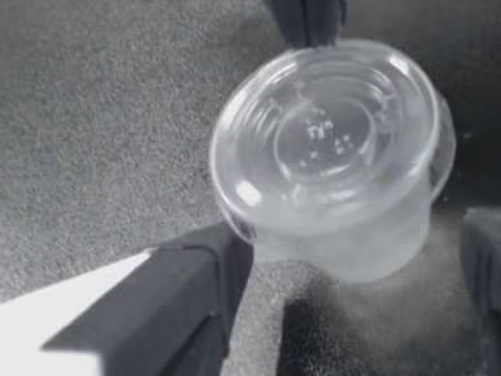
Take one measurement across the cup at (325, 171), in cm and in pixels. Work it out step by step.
Real size ≈ 4.1 cm
Edge pixels: (301, 260), (363, 39)
Size in the image = √((363 − 301)² + (260 − 39)²) = 230 px
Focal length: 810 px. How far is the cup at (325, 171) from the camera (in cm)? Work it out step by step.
Depth = focal length × real size ÷ size in the image = 810 × 4.1 ÷ 230 = 14.4 cm
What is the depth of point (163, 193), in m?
0.192
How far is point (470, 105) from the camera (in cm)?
17.7
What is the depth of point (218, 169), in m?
0.144
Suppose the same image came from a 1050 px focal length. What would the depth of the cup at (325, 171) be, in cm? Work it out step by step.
Depth = focal length × real size ÷ size in the image = 1050 × 4.1 ÷ 230 = 18.7 cm
